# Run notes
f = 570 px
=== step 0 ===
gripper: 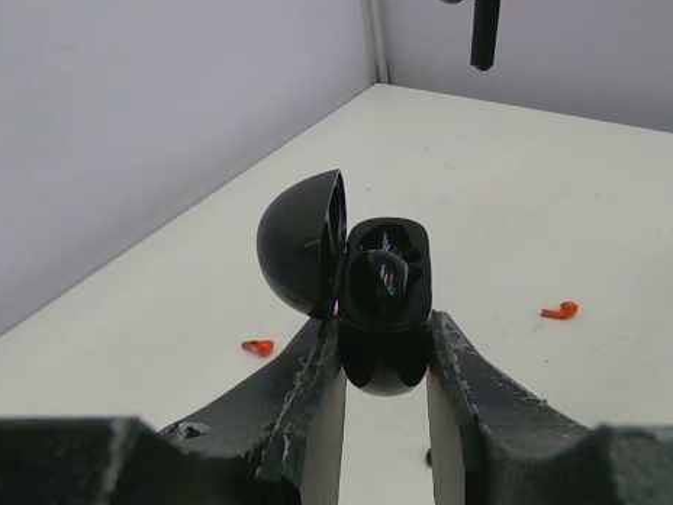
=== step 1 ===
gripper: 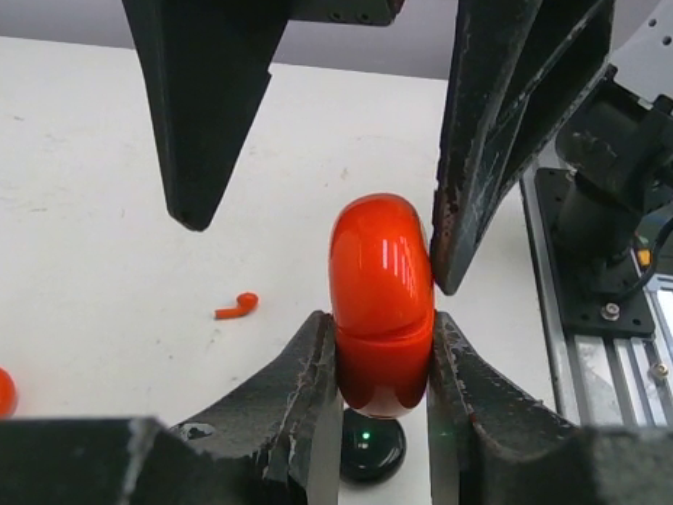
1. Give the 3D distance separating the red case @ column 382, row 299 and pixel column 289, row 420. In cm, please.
approx. 3.9 centimeters
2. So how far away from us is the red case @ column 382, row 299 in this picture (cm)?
approx. 11.3 centimeters
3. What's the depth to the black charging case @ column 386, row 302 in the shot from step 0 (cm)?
approx. 11.9 centimeters
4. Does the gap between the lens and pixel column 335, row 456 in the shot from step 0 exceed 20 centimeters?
no
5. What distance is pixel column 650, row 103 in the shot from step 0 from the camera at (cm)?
approx. 74.1 centimeters
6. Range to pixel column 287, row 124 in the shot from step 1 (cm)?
approx. 59.9 centimeters
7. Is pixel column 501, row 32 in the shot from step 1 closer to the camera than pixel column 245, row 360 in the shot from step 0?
yes
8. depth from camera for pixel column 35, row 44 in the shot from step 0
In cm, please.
approx. 57.7 centimeters
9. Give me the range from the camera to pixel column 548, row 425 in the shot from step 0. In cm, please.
approx. 7.3 centimeters
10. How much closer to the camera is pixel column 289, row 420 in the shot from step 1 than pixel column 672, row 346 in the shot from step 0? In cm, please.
36.9 centimeters
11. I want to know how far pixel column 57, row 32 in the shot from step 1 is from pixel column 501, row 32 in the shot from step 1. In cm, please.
approx. 78.0 centimeters
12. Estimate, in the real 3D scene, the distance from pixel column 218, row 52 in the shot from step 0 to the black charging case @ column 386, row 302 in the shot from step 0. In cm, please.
approx. 69.2 centimeters
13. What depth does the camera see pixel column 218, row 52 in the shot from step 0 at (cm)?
approx. 73.9 centimeters
